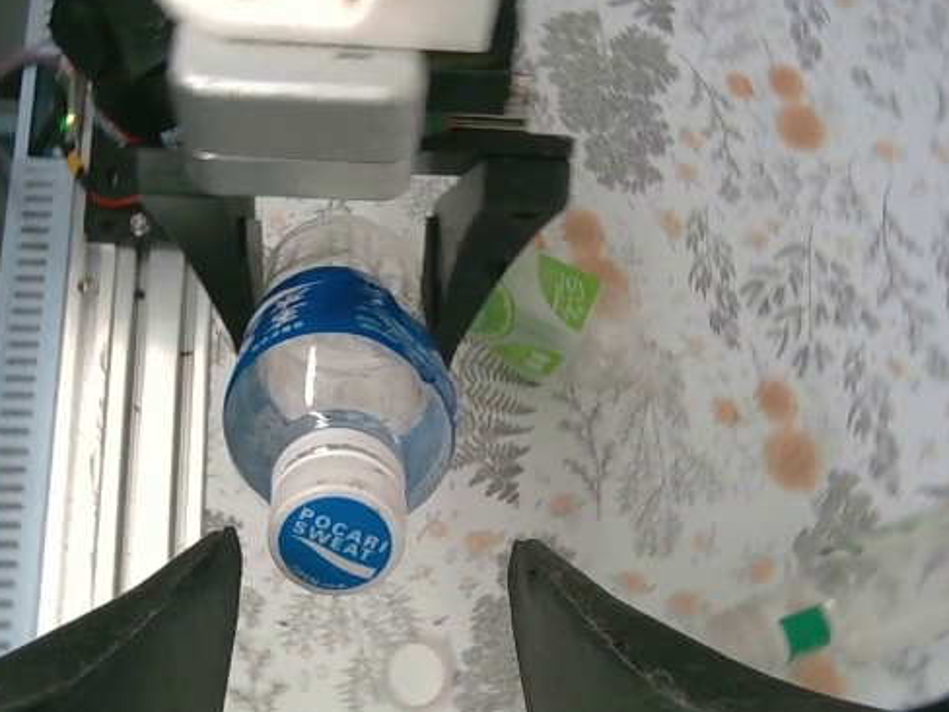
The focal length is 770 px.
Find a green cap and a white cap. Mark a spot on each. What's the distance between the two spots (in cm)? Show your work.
Green cap: at (804, 627), depth ≈ 43.0 cm
White cap: at (419, 672), depth ≈ 44.1 cm
Difference in the image plane ≈ 21.9 cm
Depth difference = 44.1 − 43.0 = 1.1 cm
Straight-line distance = √(difference in the image plane² + depth difference²) = √(21.9² + 1.1²) = 21.9 cm
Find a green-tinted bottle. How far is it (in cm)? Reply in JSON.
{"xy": [535, 314], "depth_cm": 44.4}
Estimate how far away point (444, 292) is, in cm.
23.5
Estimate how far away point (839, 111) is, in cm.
58.0
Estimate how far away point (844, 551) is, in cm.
49.1
